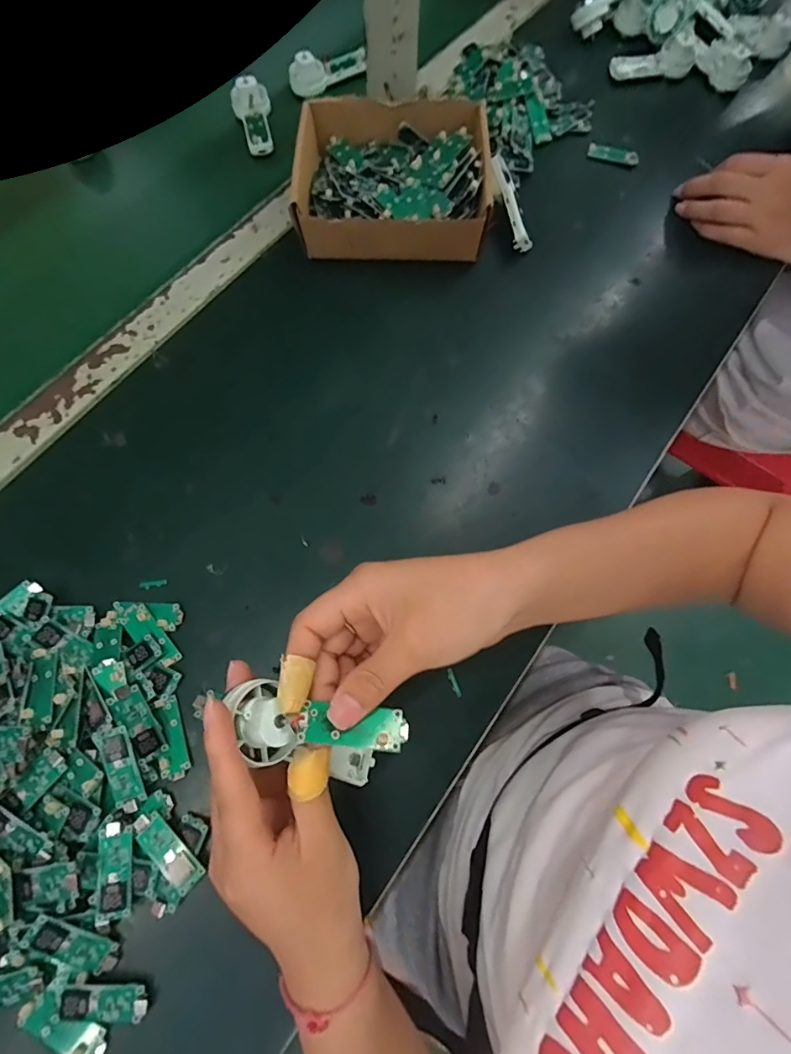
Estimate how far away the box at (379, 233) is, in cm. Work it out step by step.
Opposite edges: (290, 178), (492, 178)
True size ≈ 18.8 cm
Apparent size = 492 - 290 = 202 px
Focal length ≈ 470 px
Distance = focal length · true size / apparent size = 470 · 18.8 / 202 = 43.7 cm
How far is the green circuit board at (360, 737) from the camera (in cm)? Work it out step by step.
Opposite edges: (290, 722), (409, 732)
True size ≈ 5.5 cm
Apparent size = √((409 - 290)² + (732 - 722)²) = 119 px
Distance = focal length · true size / apparent size = 470 · 5.5 / 119 = 21.7 cm
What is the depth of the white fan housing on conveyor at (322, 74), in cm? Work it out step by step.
Opposite edges: (288, 76), (366, 70)
True size ≈ 8.6 cm
Apparent size = √((366 - 288)² + (76 - 70)²) = 78 px
Distance = focal length · true size / apparent size = 470 · 8.6 / 78 = 51.8 cm
